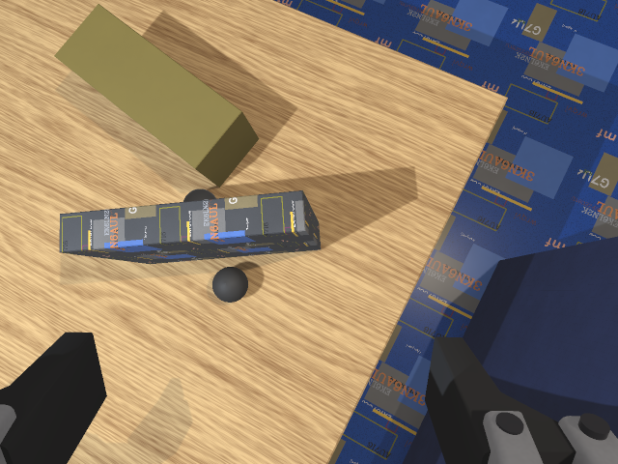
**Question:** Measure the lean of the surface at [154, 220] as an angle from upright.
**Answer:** 90 degrees

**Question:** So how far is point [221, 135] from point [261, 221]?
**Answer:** 143 mm

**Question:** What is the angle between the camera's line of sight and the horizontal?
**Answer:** 80 degrees

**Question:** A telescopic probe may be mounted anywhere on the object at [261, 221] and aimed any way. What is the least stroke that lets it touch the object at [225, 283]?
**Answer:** 12 mm

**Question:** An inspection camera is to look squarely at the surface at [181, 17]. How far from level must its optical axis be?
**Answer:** 90 degrees

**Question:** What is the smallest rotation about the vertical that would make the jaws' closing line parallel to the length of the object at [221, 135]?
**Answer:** 38 degrees

